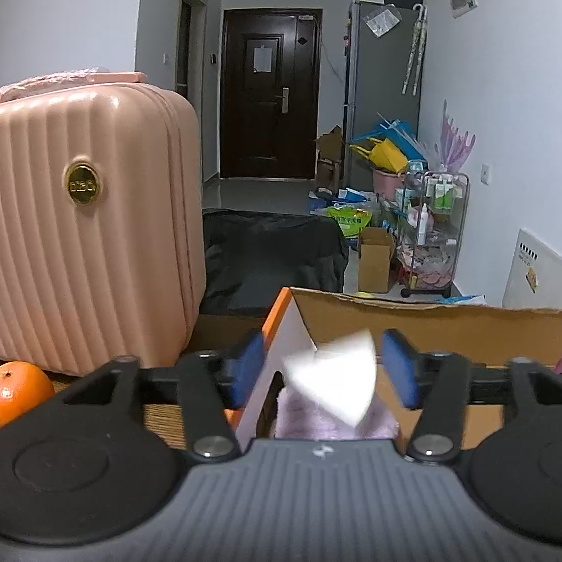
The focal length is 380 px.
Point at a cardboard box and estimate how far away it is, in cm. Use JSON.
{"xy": [375, 243], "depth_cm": 197.7}
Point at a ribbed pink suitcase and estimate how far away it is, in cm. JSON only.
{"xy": [65, 239], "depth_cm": 20.3}
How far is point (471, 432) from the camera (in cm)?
24.0
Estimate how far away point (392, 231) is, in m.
2.204
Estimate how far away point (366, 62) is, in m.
2.464
